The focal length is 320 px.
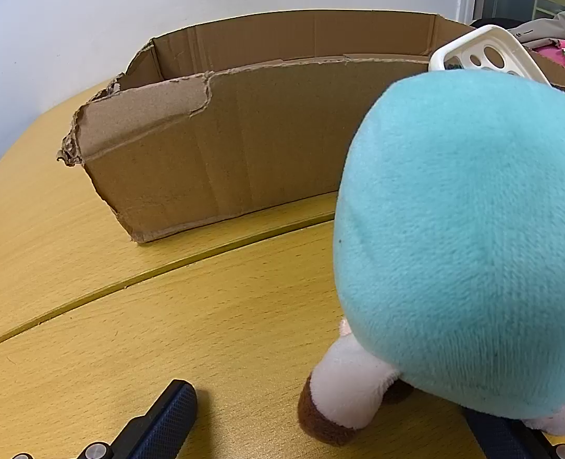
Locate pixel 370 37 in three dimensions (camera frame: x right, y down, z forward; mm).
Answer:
(114, -290, 403)

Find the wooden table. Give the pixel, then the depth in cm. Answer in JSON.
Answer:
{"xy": [138, 347], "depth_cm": 15.6}

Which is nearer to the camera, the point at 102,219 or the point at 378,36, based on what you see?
the point at 102,219

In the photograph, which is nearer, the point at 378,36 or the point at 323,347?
the point at 323,347

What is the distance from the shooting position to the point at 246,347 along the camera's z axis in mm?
149

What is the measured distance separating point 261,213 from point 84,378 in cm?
15.2

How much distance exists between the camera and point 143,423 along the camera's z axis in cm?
8.3

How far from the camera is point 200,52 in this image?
36.5 centimetres

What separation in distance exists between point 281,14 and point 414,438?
1.501 feet

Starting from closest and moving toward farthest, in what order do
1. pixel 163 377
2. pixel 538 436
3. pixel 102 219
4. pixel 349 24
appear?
1. pixel 538 436
2. pixel 163 377
3. pixel 102 219
4. pixel 349 24

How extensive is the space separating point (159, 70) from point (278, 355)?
1.260 ft

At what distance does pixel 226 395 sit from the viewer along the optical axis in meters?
0.132

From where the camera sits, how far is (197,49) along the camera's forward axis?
0.362m

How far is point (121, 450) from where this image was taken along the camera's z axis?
0.067 metres

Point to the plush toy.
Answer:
(513, 243)

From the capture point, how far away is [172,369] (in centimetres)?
14.5

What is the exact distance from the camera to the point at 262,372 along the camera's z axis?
0.455ft

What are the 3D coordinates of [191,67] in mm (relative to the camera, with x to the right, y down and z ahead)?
(-125, -216, 376)

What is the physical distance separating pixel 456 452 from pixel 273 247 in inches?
5.79
